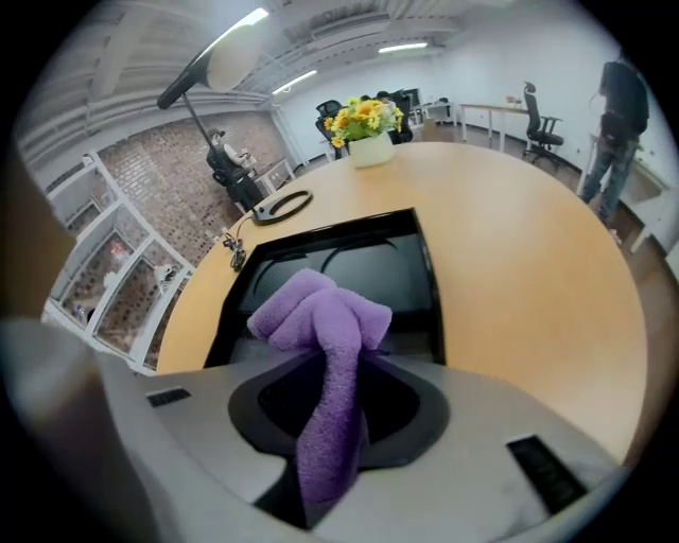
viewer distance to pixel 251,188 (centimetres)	198.2
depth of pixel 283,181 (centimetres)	366.6
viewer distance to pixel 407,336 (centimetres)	10.6
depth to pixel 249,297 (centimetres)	17.9
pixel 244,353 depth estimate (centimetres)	14.7
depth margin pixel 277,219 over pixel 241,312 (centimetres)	19.2
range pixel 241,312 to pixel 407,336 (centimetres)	17.6
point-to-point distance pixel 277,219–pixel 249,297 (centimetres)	23.9
